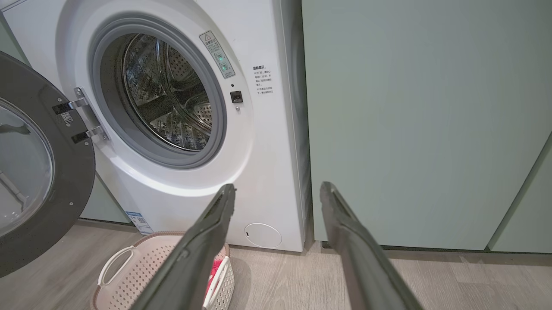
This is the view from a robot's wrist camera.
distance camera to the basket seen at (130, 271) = 543 millimetres.
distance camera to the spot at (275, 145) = 437 millimetres.
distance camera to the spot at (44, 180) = 440 millimetres.
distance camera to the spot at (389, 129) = 378 millimetres.
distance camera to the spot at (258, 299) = 546 millimetres.
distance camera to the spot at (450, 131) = 359 millimetres.
